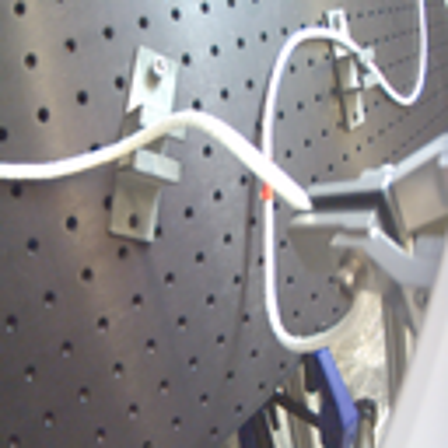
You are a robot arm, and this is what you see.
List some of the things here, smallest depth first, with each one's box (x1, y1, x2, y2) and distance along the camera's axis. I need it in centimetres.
1. silver metal bracket: [108, 46, 186, 242]; 20.8 cm
2. blue plastic part: [312, 350, 360, 448]; 29.7 cm
3. silver metal bracket: [326, 10, 378, 130]; 33.9 cm

